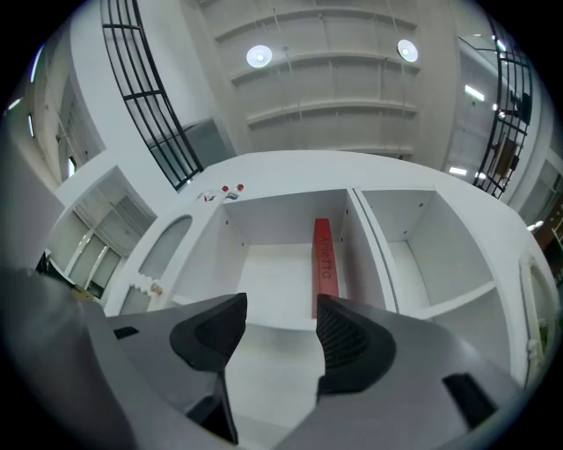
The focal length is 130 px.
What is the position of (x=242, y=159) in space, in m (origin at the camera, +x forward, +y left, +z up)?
(1.803, 0.552, 1.018)

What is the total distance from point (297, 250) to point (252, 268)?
0.639 feet

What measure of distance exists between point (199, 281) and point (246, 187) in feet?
2.837

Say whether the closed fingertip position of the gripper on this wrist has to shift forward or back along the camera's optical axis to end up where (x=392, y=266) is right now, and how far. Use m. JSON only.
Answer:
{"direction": "forward", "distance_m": 0.070}

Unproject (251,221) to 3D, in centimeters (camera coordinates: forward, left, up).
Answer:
(47.9, 10.5, 2.4)

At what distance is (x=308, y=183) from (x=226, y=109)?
3.480m

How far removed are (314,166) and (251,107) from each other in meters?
3.828

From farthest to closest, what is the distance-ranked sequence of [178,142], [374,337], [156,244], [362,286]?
[178,142] > [156,244] > [362,286] > [374,337]

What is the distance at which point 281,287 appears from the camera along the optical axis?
443 mm

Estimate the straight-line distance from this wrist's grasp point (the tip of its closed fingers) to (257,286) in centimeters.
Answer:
39.8

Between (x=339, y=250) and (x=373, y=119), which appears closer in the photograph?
(x=339, y=250)

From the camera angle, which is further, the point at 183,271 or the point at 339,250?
the point at 339,250

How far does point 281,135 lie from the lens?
3712 mm

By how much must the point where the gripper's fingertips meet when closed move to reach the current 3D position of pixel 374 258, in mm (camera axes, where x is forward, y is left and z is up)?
(91, -167, 2)

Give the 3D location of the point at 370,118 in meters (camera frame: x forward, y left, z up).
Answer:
(2.826, -2.682, 3.267)

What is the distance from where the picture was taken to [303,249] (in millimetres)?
526

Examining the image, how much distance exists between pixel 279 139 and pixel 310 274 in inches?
177.24

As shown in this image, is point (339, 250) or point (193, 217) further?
point (339, 250)

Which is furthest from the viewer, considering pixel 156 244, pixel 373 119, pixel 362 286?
pixel 373 119

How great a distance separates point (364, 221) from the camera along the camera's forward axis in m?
0.253

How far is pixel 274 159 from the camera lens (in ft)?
4.702

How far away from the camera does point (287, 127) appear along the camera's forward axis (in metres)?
3.488

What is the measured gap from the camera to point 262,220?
466mm

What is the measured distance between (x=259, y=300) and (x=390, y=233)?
524 millimetres

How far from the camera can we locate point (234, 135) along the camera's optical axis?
2.971 meters

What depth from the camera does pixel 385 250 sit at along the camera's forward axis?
0.199m

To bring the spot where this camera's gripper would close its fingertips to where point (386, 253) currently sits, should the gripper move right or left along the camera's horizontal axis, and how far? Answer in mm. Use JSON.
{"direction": "right", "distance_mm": 192}
